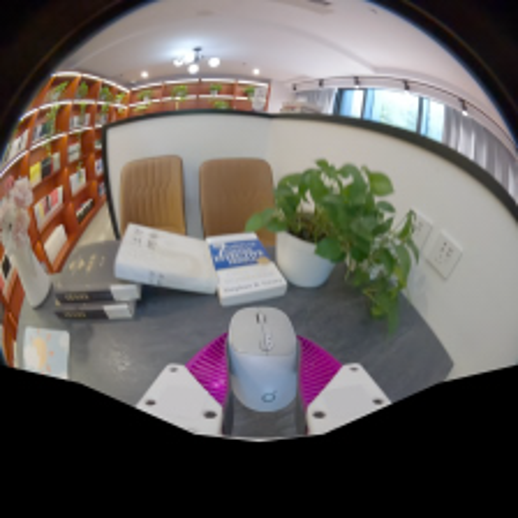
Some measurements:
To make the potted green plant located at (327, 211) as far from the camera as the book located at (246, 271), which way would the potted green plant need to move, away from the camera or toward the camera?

away from the camera

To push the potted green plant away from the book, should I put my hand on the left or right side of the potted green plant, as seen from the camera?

left

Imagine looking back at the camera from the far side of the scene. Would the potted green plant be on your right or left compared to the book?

left

